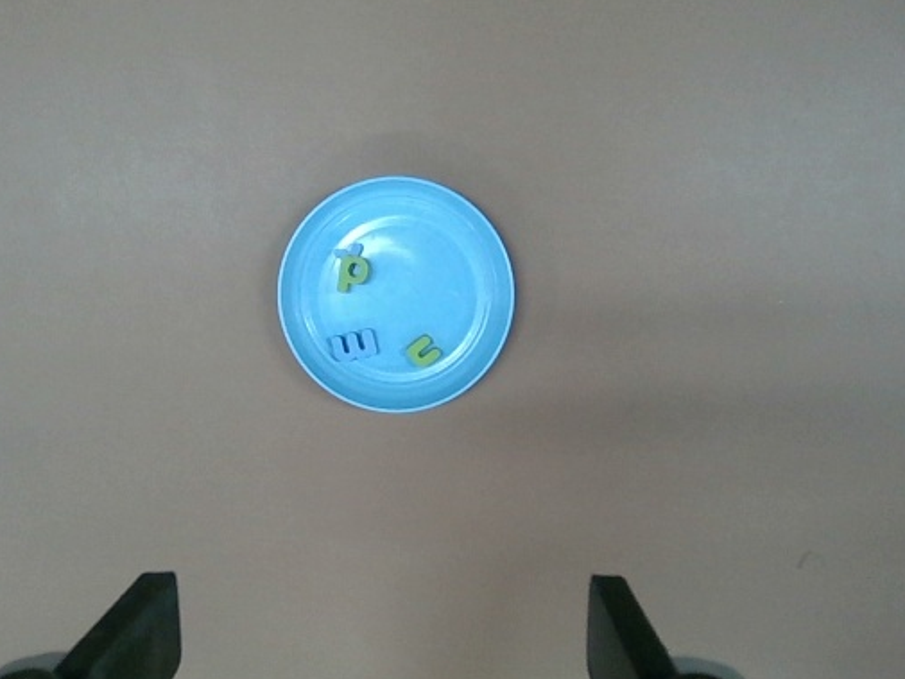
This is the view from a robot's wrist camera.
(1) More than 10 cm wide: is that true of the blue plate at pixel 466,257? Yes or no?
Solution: Yes.
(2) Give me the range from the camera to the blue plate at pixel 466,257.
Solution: Roughly 24 in from the viewpoint.
